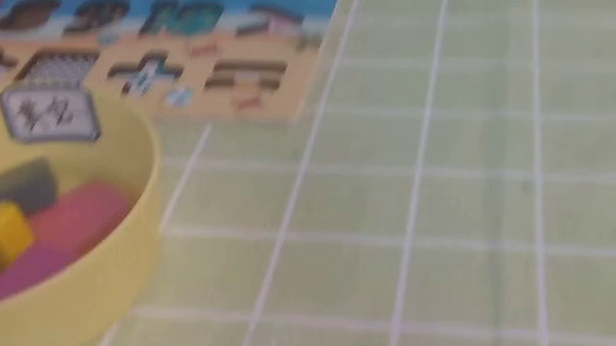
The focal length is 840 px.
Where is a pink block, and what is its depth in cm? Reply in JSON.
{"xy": [90, 211], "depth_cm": 31.3}
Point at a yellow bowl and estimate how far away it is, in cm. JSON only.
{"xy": [39, 325], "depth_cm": 25.5}
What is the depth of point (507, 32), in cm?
41.4
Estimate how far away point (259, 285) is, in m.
0.30
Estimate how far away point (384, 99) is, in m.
0.38
